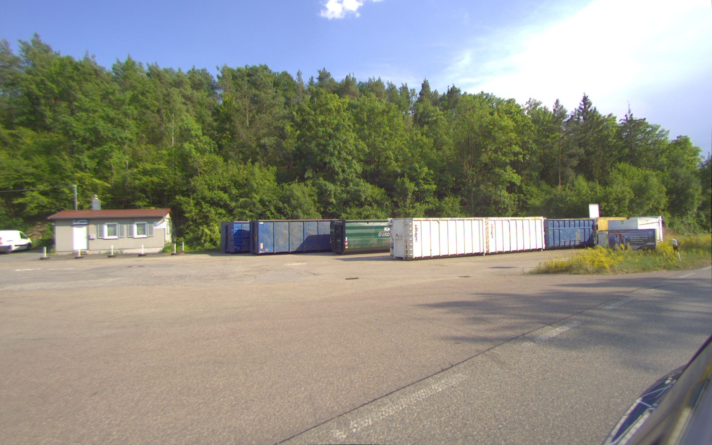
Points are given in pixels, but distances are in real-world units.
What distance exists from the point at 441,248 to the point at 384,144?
25409 mm

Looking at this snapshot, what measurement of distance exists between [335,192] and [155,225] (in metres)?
18.4

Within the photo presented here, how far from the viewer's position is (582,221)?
31.6 m

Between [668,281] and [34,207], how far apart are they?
159 ft

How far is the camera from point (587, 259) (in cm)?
1358

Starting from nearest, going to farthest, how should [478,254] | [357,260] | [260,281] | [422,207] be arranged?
[260,281], [357,260], [478,254], [422,207]

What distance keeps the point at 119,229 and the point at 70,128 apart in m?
13.3

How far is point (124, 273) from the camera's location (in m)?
18.2

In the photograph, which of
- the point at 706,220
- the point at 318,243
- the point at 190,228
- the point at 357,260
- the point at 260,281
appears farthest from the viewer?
the point at 706,220

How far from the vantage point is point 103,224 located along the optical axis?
31.6 meters

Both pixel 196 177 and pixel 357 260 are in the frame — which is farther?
pixel 196 177

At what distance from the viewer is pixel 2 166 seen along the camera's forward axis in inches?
1389

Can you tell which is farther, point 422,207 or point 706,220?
point 706,220

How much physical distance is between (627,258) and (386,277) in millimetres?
9036

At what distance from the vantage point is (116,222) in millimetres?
31969

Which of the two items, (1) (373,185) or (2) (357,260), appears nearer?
(2) (357,260)

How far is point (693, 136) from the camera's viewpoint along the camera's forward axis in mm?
67119

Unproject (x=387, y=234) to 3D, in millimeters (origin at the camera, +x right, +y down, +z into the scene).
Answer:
(2877, 1242, 29149)

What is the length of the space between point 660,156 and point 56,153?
8552 centimetres

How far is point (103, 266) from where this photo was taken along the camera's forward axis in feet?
71.7

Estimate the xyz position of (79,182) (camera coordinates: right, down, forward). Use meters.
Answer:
(-28.96, -3.66, 39.25)

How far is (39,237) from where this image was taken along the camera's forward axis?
1447 inches

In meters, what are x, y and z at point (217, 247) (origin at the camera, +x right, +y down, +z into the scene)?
(-12.36, 2.64, 34.07)
